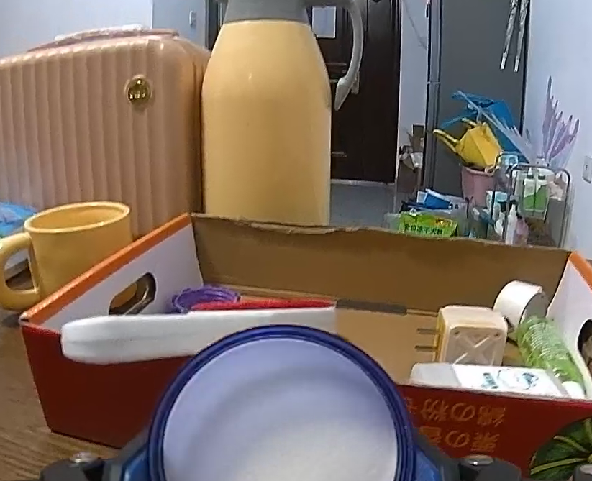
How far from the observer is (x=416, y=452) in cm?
11.0

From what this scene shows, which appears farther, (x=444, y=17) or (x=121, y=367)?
(x=444, y=17)

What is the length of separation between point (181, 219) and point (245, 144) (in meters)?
0.130

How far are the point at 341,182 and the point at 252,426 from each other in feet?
15.391

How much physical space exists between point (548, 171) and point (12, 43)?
2977mm

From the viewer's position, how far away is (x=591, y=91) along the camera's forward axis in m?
1.689

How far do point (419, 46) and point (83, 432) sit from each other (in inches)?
182.94

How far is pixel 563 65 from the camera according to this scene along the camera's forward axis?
6.658 feet

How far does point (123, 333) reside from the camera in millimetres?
188

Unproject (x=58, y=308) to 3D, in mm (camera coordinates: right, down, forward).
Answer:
(-134, 36, 280)

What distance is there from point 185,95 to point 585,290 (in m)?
0.420

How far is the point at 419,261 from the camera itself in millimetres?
425

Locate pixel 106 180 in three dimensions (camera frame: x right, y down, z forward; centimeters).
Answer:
(-20.7, -7.0, 56.4)

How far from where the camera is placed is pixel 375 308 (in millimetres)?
441

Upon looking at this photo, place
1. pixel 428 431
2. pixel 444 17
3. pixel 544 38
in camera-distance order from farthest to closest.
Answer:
pixel 444 17
pixel 544 38
pixel 428 431

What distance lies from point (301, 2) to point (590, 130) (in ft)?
5.205

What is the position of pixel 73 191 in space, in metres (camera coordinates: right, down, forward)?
(-0.252, -0.061, 0.573)

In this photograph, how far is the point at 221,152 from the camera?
0.544m

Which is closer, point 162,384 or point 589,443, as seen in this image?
point 589,443

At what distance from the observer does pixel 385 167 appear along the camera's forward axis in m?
4.705

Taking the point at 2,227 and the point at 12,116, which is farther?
the point at 12,116

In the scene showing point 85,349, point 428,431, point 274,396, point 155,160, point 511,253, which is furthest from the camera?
point 155,160

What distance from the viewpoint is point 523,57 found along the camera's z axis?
2737mm
